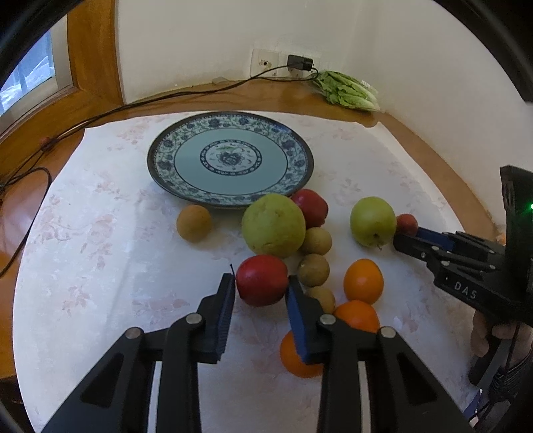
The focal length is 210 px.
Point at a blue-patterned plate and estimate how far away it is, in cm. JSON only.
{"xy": [221, 158], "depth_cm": 20.7}
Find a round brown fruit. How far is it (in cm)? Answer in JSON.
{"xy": [193, 223], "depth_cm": 13.8}
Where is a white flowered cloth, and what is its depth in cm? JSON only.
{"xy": [106, 265], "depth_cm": 12.6}
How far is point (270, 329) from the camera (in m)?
0.123
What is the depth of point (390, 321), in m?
0.134
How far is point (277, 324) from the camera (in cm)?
12.6
